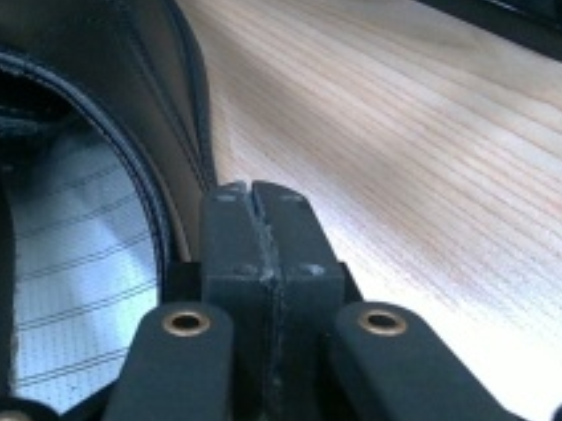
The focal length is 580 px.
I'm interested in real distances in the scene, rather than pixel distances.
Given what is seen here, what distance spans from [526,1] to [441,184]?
0.062 metres

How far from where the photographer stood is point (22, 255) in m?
0.193

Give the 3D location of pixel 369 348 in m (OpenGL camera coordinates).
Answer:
(0.010, -0.016, -0.070)

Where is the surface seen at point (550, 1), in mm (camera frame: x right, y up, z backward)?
(80, 63, -184)

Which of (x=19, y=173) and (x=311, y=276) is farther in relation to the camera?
(x=19, y=173)

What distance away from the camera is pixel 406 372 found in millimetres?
66

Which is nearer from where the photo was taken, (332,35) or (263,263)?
(263,263)

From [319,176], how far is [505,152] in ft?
0.180

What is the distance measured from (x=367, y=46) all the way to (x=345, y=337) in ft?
0.501

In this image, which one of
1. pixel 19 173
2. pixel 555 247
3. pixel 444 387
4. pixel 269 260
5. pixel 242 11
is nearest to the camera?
pixel 444 387

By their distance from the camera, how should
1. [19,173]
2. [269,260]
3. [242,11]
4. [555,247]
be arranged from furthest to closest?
[242,11] → [19,173] → [555,247] → [269,260]

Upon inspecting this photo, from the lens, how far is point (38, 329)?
183 mm

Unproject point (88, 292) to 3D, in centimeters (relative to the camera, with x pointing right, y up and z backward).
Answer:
(-6.4, -2.7, -18.5)

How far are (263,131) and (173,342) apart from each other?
0.138 meters

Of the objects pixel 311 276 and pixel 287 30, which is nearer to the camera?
pixel 311 276

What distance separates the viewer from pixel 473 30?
0.200 metres

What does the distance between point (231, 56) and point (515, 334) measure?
0.430 ft

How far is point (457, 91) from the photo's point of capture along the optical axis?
0.630 feet

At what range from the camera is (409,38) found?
203 millimetres

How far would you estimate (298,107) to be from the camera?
20.0cm

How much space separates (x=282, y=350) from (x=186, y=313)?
16 millimetres

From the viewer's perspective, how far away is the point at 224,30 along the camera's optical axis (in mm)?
219

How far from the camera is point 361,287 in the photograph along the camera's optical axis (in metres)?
0.173
